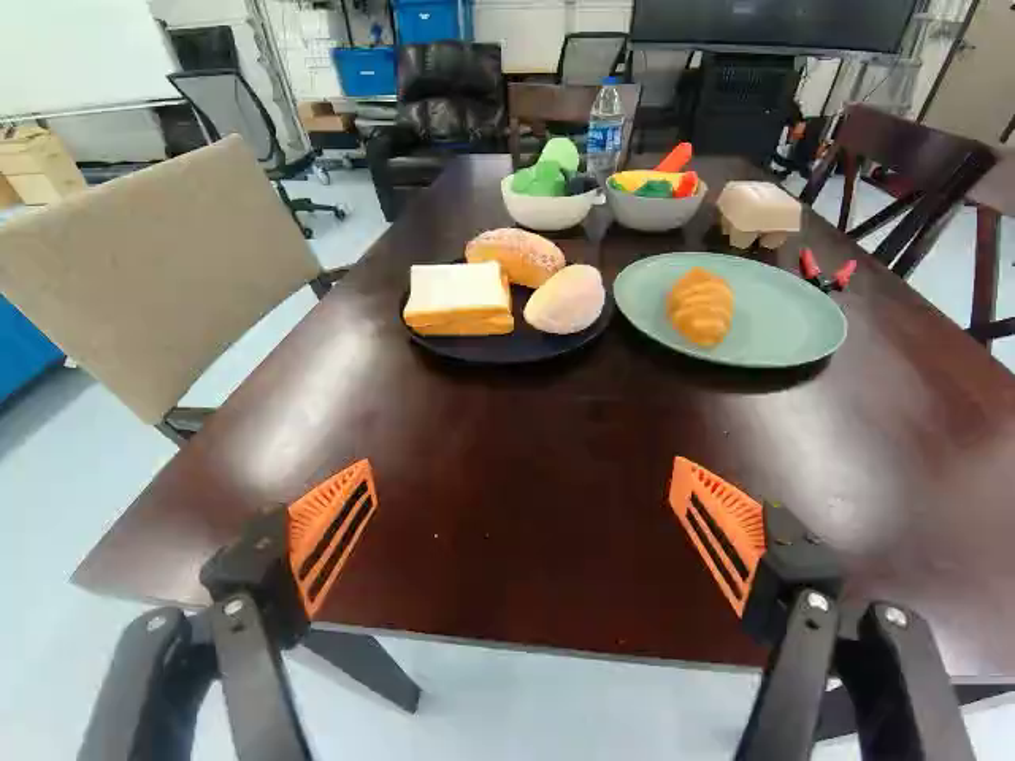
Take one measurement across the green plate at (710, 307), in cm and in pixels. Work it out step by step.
Actual size ≈ 25.4 cm
Edge pixels: (614, 294), (845, 327)
Size in the image = sqrt((845 - 614)^2 + (327 - 294)^2) = 233 px
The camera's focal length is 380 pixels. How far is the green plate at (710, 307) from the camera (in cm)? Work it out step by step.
Depth = focal length * actual size / size in the image = 380 * 25.4 / 233 = 41.4 cm
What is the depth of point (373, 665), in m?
0.534
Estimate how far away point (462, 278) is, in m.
0.445
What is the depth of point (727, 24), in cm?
248.4
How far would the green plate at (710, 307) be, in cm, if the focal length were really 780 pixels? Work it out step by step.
Depth = focal length * actual size / size in the image = 780 * 25.4 / 233 = 85.0 cm
